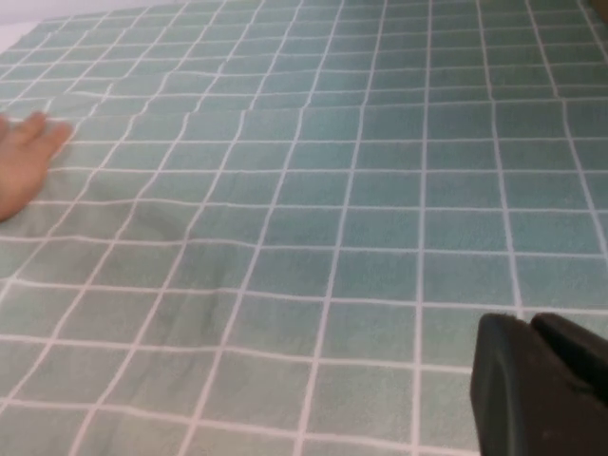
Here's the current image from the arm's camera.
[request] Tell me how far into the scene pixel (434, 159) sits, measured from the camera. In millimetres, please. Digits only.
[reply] 381
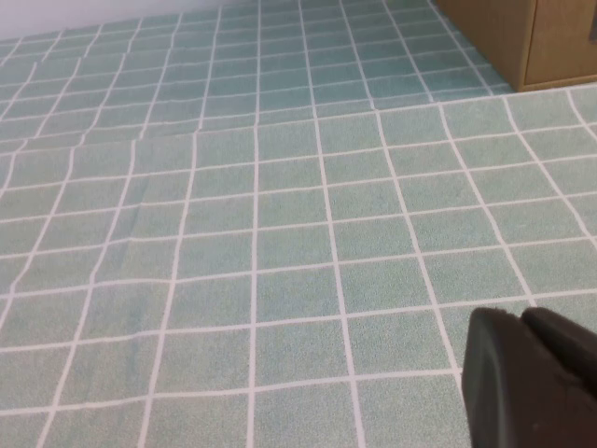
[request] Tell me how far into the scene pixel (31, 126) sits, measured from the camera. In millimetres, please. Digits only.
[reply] 509
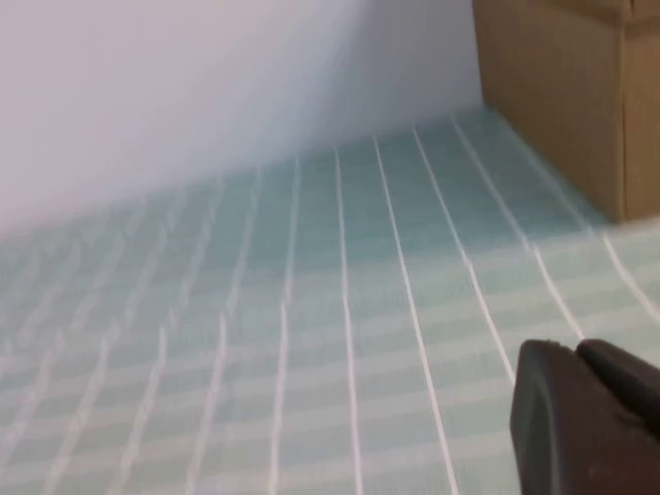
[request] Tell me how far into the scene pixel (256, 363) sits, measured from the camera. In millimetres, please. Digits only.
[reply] 434
